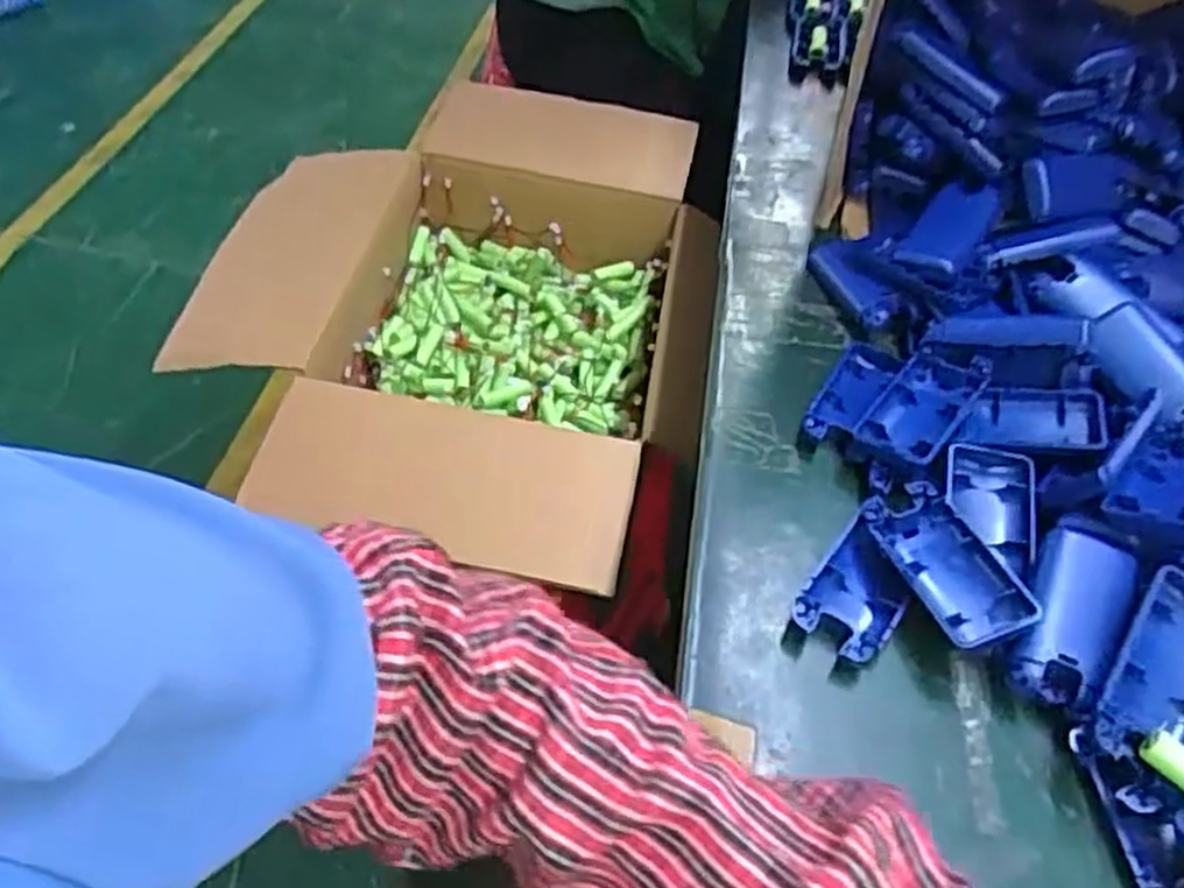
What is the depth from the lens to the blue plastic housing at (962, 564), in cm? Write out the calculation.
Opposite edges: (877, 495), (992, 644)
Physical size across the view ≈ 9.2 cm
Apparent size = √((992 - 877)² + (644 - 495)²) = 188 px
Focal length ≈ 930 px
Distance from the camera = focal length · physical size / apparent size = 930 · 9.2 / 188 = 45.5 cm
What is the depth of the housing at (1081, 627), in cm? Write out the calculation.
Opposite edges: (1101, 527), (1048, 706)
Physical size across the view ≈ 8.7 cm
Apparent size = √((1101 - 1048)² + (706 - 527)²) = 187 px
Distance from the camera = focal length · physical size / apparent size = 930 · 8.7 / 187 = 43.3 cm
